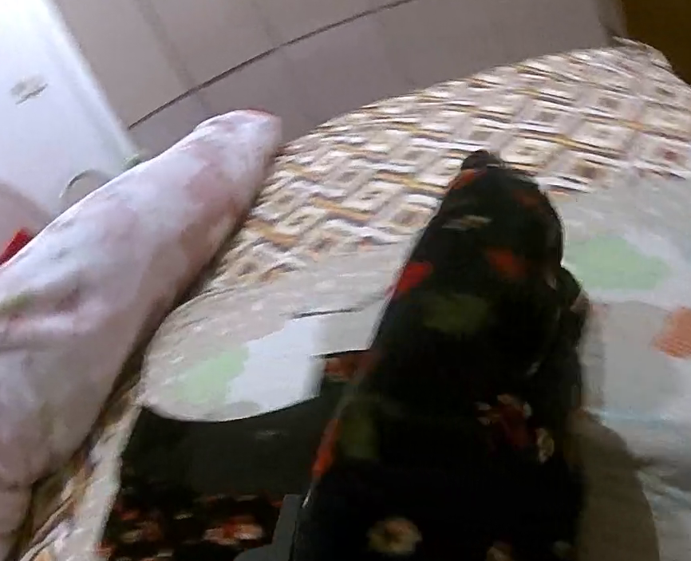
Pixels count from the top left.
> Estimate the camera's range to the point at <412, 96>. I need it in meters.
1.17
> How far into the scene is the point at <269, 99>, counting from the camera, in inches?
79
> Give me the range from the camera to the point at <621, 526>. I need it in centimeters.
22
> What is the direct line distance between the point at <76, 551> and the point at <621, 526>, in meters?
0.46
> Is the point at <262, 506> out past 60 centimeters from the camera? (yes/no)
No.
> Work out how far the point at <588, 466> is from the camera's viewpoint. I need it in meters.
0.26
